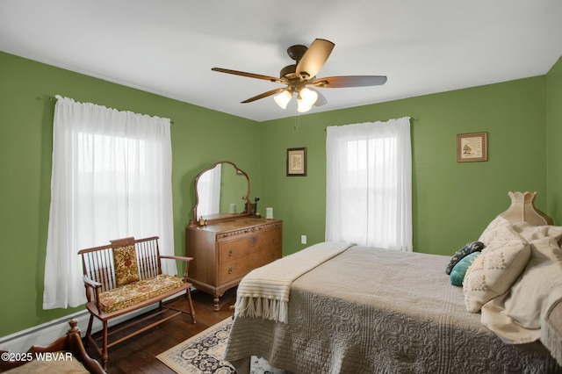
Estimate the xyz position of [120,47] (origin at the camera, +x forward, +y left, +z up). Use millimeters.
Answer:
(2217, 1284, 1115)

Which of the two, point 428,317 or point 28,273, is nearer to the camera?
point 428,317

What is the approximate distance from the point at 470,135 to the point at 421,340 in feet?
8.64

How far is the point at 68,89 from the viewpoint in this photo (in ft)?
8.60

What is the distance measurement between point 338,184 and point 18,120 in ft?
11.5

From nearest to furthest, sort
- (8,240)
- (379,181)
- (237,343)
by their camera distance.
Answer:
1. (237,343)
2. (8,240)
3. (379,181)

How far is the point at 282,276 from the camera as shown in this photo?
199cm

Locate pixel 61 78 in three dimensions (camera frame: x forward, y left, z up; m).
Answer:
(2.57, 2.04, 1.01)

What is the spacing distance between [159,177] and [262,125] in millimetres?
2212

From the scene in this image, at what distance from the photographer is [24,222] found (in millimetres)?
2371

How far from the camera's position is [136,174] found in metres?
3.06

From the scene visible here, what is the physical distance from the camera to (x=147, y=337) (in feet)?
8.50

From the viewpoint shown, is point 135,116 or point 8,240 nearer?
point 8,240

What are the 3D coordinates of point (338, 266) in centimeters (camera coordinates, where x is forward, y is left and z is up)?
(229, -48, -66)

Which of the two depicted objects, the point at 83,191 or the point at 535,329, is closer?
the point at 535,329

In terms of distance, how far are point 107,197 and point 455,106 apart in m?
4.00

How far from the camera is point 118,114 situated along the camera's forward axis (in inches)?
115

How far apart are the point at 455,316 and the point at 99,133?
129 inches

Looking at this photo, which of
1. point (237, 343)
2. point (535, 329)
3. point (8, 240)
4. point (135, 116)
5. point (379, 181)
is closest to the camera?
point (535, 329)

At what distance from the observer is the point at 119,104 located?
118 inches

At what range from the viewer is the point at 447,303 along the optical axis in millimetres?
1592

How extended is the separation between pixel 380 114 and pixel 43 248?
4.01 meters

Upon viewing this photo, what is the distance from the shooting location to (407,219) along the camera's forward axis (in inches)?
136
